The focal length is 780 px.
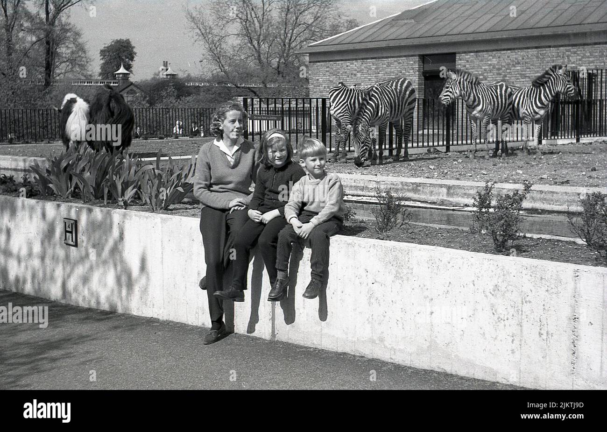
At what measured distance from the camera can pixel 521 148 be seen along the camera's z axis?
18969 millimetres

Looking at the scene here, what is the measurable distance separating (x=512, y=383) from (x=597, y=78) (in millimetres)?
24456

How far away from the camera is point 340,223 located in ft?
20.4

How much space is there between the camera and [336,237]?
19.8ft

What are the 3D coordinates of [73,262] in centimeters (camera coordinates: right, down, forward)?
(-238, 48, 804)

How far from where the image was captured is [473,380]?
17.5 ft

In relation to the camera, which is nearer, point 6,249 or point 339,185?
point 339,185

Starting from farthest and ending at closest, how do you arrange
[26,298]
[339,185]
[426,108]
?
1. [426,108]
2. [26,298]
3. [339,185]

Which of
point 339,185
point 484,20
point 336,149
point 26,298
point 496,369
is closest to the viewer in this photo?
point 496,369

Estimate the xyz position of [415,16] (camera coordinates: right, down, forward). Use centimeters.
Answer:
(537, -956, 3719)

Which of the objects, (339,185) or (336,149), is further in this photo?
(336,149)

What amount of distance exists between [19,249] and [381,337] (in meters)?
4.69

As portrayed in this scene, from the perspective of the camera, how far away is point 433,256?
5.47 meters

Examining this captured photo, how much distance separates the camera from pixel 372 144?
55.0ft

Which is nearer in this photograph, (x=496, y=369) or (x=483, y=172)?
(x=496, y=369)

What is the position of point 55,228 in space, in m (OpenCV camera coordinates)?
(-2.60, 0.13, 8.16)

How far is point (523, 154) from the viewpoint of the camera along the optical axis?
1767 cm

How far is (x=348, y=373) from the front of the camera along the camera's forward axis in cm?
558

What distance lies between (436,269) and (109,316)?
140 inches

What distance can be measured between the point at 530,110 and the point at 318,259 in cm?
1426

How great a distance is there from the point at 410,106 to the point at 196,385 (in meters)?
12.8

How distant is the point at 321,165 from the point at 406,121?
467 inches

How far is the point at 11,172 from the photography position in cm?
1633
